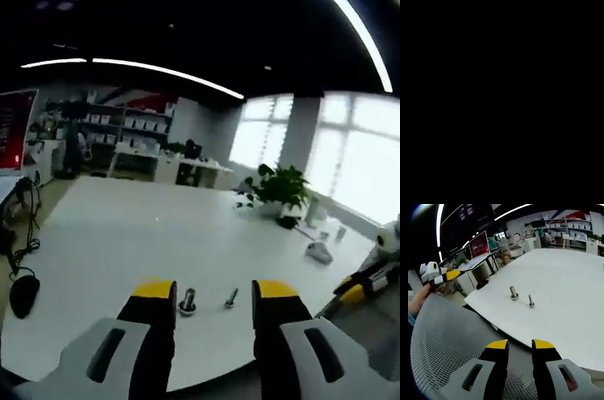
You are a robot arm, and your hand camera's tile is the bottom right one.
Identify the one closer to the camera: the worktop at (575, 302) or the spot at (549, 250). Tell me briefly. It's the worktop at (575, 302).
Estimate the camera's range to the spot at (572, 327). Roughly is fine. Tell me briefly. Close to 21 cm.
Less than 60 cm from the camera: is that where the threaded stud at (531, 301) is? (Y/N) Y.
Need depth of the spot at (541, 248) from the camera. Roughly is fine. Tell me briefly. Maybe 101 cm.
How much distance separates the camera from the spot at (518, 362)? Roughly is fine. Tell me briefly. The camera is 20 cm from the spot at (518, 362).
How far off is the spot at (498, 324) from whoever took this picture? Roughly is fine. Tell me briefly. The depth is 34 cm.
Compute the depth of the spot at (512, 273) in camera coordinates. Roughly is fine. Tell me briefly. Somewhere near 64 cm.
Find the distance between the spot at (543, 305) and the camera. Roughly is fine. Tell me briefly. The depth is 33 cm.
